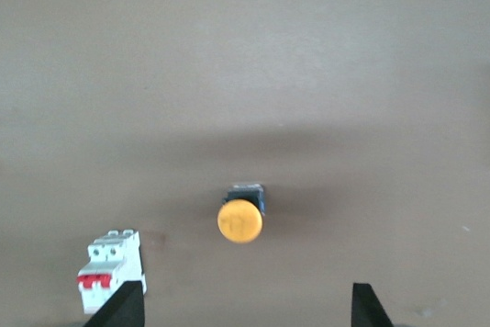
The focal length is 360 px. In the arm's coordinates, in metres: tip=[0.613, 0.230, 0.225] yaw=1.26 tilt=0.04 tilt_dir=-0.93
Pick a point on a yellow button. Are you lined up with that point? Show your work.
Yellow button: pixel (239, 217)
Where the gripper would land: (268, 186)
Offset right in the picture: about -0.023 m
Offset up in the picture: about -0.011 m
Picture right, in the arm's axes = (cos(yaw), sin(yaw)) = (cos(1.26), sin(1.26)) = (0.306, 0.952)
Picture up, in the arm's axes = (-sin(yaw), cos(yaw)) = (-0.952, 0.306)
Move = offset right * picture right + offset up * picture up = -0.023 * (0.306, 0.952) + (-0.011) * (-0.952, 0.306) = (0.003, -0.025) m
New position = tip + move = (0.613, 0.230) + (0.003, -0.025) = (0.616, 0.205) m
Length of the move = sqrt(0.003^2 + (-0.025)^2) = 0.025 m
Lined up (within 0.02 m)? 0.025 >= 0.02, so no
